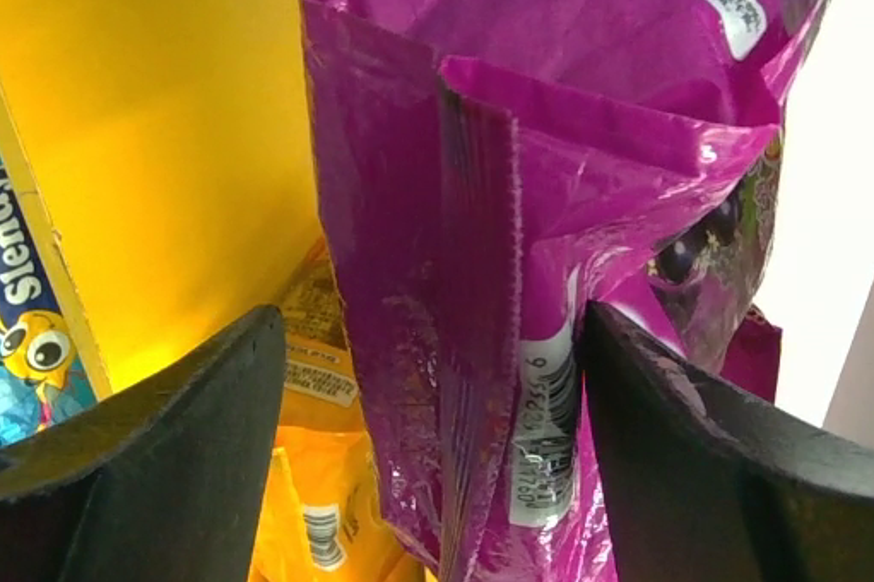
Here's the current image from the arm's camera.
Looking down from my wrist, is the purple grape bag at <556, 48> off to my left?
Nope
